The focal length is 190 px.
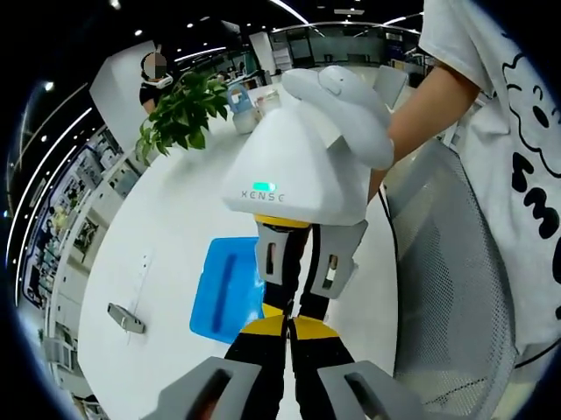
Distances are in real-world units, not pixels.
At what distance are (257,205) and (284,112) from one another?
4.0 centimetres

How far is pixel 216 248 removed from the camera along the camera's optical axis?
30.7 centimetres

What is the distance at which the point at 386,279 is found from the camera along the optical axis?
25.4cm

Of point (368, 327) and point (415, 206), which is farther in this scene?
point (415, 206)

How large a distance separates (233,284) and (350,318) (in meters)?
0.203

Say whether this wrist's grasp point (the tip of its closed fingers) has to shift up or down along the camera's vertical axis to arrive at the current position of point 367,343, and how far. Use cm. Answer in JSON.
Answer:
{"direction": "down", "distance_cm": 11.0}

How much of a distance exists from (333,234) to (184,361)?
1.177ft

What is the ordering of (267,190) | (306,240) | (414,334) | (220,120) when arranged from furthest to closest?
(220,120)
(414,334)
(306,240)
(267,190)

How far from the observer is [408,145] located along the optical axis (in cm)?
13.7

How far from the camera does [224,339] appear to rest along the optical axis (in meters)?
0.208

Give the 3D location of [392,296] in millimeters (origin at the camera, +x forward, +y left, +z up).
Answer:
(237, -155, -107)

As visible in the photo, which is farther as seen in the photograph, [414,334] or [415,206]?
[415,206]

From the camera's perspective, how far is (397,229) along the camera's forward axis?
0.305m

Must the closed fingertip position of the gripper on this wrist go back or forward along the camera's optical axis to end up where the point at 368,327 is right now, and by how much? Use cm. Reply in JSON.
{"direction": "forward", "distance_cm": 10.6}

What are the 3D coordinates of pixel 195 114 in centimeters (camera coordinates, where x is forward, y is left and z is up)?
(45.2, 29.8, 35.3)

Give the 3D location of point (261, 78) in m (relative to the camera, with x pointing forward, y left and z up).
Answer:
(1.475, 0.300, 1.553)

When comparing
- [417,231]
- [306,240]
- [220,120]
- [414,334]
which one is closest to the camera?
[306,240]

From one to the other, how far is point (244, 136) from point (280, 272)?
0.653m

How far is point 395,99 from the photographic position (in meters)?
0.674

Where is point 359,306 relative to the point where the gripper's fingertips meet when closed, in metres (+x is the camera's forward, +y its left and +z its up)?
(0.127, -0.100, -0.062)

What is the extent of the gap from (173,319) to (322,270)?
1.151ft

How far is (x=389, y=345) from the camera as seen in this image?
196 mm

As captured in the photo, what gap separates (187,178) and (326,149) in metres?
0.648

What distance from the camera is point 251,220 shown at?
1.265ft

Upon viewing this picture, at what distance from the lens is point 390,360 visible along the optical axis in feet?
0.597

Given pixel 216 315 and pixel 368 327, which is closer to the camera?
pixel 368 327

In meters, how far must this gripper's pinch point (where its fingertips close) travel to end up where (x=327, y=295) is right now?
0.028
